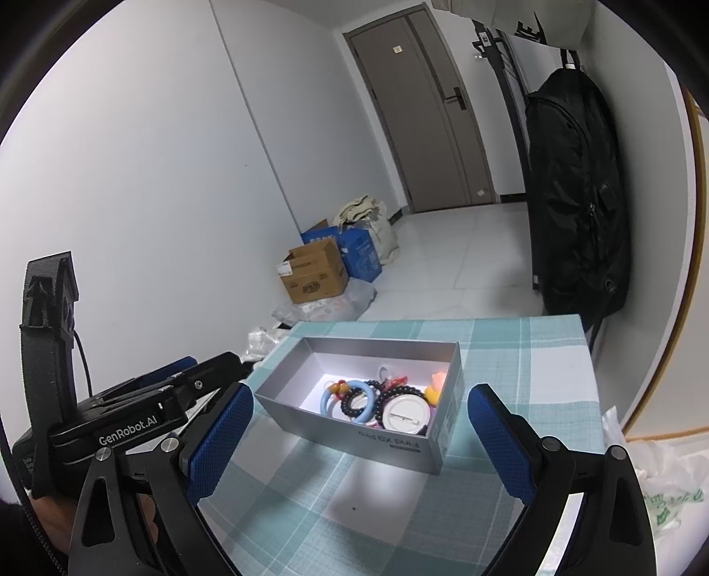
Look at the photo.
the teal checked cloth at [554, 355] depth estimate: 0.23 m
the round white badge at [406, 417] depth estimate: 0.22 m
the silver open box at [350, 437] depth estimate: 0.20 m
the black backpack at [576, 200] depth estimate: 0.27 m
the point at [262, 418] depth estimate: 0.30 m
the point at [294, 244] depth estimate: 1.39 m
